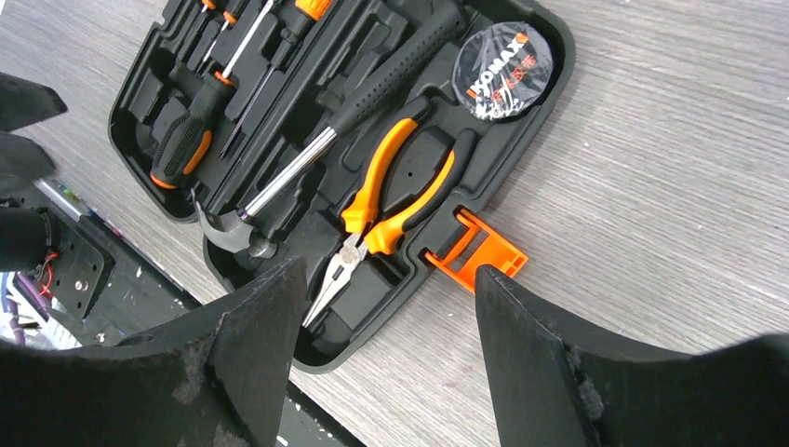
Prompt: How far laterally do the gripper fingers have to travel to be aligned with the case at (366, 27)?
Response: 0.018 m to the left

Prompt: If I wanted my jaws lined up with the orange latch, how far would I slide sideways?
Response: 0.061 m to the right

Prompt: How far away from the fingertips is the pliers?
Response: around 0.096 m

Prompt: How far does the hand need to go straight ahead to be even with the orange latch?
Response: around 0.053 m

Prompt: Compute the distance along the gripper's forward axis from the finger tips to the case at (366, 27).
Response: around 0.185 m

